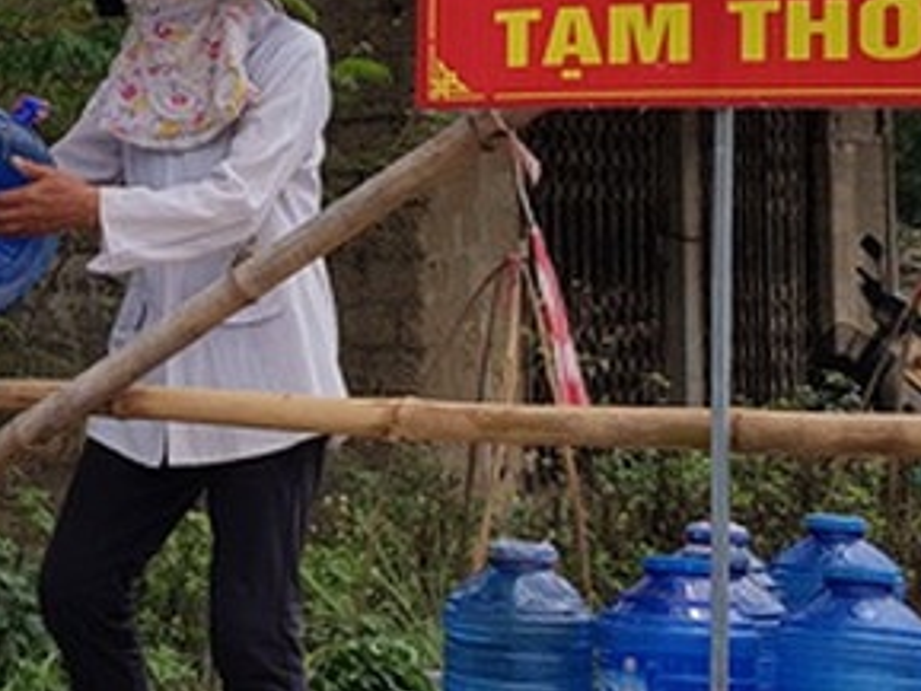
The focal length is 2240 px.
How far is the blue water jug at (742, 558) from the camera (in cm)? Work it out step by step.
Edge pixels: (685, 527), (778, 586)
Physical span ≈ 24.0 cm
Span in the image = √((778 − 685)² + (586 − 527)²) = 110 px
Depth = focal length × physical span ÷ span in the image = 2240 × 24.0 ÷ 110 = 488.7 cm
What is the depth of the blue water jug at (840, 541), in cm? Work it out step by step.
Edge pixels: (770, 571), (903, 571)
Physical span ≈ 27.9 cm
Span in the image = 903 − 770 = 133 px
Depth = focal length × physical span ÷ span in the image = 2240 × 27.9 ÷ 133 = 469.9 cm
